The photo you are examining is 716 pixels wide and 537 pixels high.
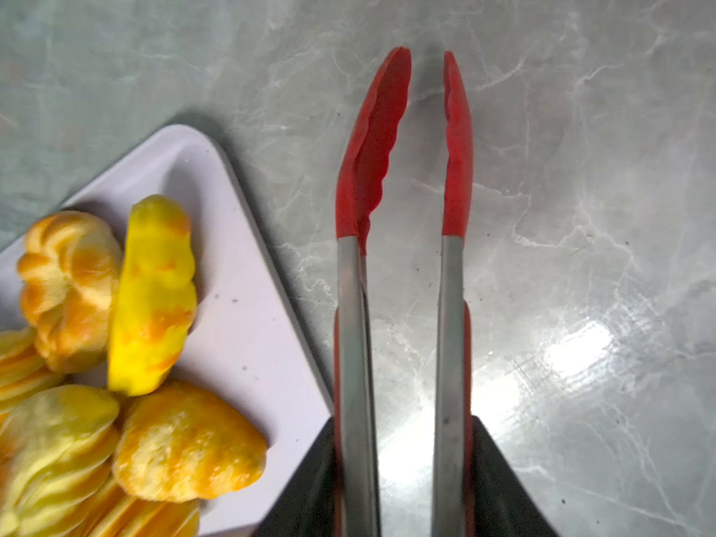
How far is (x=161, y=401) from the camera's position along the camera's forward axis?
225 mm

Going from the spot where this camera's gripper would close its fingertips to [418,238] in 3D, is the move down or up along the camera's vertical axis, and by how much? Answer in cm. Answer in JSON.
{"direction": "up", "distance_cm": 6.4}

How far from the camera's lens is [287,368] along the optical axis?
214 mm

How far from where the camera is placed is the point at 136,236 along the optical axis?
0.185m

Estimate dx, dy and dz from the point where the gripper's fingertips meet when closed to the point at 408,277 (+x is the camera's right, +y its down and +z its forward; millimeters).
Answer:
(17, -43, 79)

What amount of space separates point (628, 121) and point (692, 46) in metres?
0.036

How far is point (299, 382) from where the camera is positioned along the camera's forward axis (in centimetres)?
21.2

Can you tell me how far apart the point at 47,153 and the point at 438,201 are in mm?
303

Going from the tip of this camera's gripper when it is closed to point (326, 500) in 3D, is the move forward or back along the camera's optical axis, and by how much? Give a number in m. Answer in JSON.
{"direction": "back", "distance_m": 0.020}

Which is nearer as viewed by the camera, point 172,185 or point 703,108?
point 703,108

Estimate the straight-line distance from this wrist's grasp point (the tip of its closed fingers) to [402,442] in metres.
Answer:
0.114

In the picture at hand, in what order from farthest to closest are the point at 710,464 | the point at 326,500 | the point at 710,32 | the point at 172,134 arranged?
the point at 172,134 → the point at 710,464 → the point at 710,32 → the point at 326,500

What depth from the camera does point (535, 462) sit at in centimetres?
16.3

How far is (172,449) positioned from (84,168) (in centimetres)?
20.2

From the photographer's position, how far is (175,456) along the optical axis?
0.684 feet

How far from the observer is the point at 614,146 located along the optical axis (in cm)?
12.6

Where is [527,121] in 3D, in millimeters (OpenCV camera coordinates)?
(85, -69, 138)

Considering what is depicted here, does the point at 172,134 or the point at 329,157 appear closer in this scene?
the point at 329,157

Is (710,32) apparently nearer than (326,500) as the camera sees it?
No

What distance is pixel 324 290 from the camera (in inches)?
7.73

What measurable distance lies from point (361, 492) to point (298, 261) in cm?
14.3

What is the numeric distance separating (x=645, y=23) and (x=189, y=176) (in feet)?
0.868

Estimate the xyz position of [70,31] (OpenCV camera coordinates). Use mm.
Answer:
(-198, -155, 239)

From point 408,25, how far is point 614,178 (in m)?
0.128

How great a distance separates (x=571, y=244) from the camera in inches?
5.46

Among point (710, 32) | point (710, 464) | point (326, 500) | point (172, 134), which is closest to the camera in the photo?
point (326, 500)

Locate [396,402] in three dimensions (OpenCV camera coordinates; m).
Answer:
(0.026, 0.079, 0.190)
